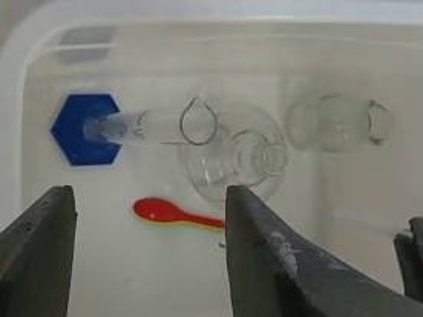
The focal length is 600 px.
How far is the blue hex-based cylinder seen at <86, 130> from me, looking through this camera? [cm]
41.9 cm.

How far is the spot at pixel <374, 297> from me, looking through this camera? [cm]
8.4 cm.

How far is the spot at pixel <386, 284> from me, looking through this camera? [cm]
49.0 cm.

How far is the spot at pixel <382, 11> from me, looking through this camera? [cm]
32.5 cm.

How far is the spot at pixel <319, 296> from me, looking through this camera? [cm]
8.3 cm.

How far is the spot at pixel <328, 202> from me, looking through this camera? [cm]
53.6 cm.

